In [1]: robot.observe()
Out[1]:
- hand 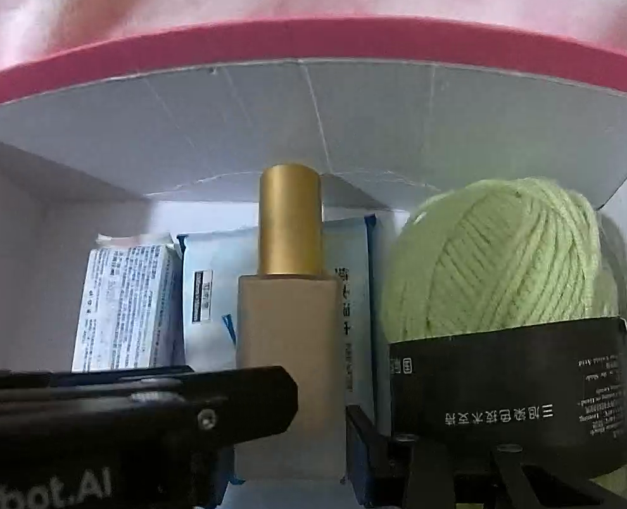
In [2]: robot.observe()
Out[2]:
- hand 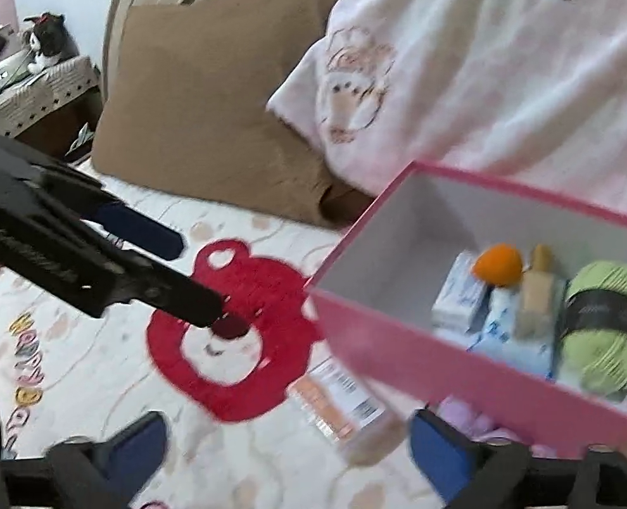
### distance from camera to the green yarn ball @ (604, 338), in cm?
~33.3 centimetres

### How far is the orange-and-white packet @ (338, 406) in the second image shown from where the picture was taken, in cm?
~39.1 centimetres

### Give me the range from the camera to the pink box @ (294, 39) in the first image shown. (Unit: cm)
~10.8 centimetres

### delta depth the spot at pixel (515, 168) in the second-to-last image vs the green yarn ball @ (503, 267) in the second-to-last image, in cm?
~2.8 centimetres

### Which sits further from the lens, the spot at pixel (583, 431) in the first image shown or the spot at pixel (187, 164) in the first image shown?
The spot at pixel (187, 164) in the first image shown

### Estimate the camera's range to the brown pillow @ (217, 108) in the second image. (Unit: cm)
~66.8 centimetres

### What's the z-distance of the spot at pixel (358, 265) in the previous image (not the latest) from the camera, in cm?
~16.9 centimetres

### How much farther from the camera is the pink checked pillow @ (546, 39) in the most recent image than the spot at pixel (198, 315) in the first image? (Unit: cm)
20.6 centimetres

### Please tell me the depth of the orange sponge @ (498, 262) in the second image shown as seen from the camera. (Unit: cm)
~43.6 centimetres

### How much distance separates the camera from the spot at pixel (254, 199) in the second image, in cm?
~64.8 centimetres

